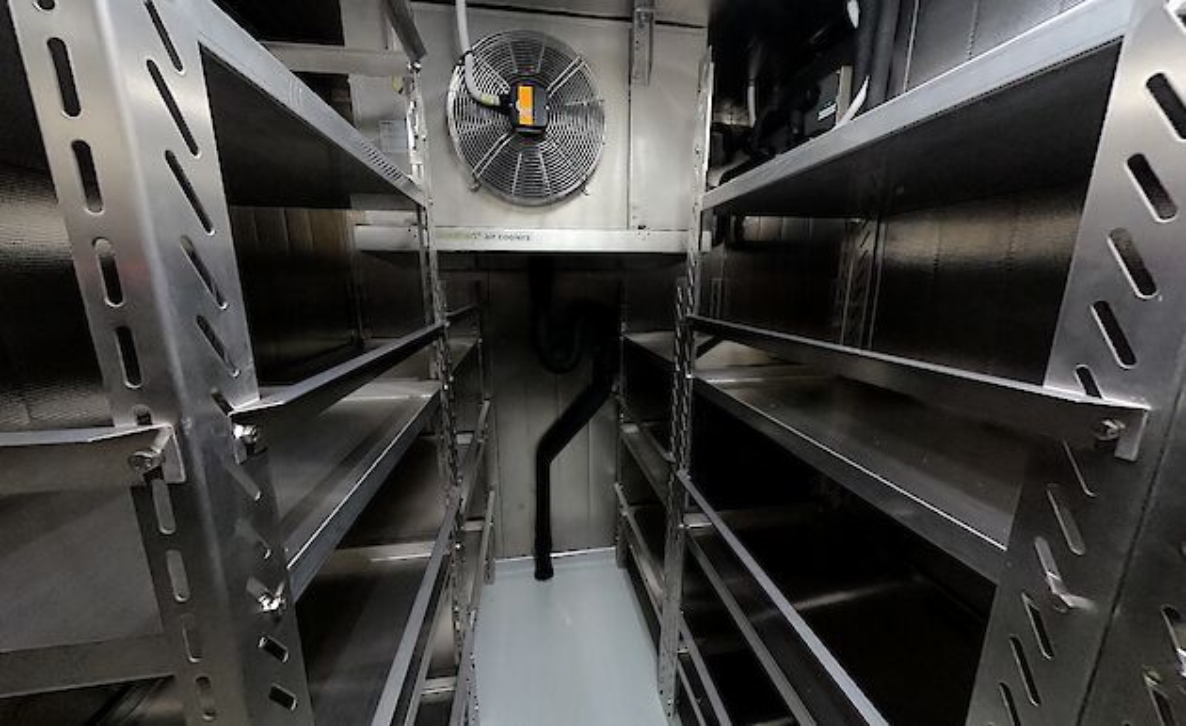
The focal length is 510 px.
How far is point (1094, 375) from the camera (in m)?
0.585
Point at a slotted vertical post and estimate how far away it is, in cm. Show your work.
Location: (682, 416)
Edges: (671, 721), (710, 55)
Size in the image = √((710 - 671)² + (721 - 55)²) = 667 px
Physical size ≈ 200.1 cm
Distance from the camera = focal length × physical size / size in the image = 510 × 200.1 / 667 = 153.0 cm
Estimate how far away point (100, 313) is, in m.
0.538
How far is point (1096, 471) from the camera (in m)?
0.586
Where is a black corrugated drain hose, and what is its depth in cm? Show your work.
Location: (584, 407)
Edges: (543, 580), (550, 268)
Size in the image = √((550 - 543)² + (580 - 268)²) = 312 px
Physical size ≈ 139.7 cm
Distance from the camera = focal length × physical size / size in the image = 510 × 139.7 / 312 = 228.4 cm
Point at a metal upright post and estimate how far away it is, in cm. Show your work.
Location: (443, 356)
Edges: (415, 68), (460, 683)
Size in the image = √((460 - 415)² + (683 - 68)²) = 617 px
Physical size ≈ 172.0 cm
Distance from the camera = focal length × physical size / size in the image = 510 × 172.0 / 617 = 142.2 cm
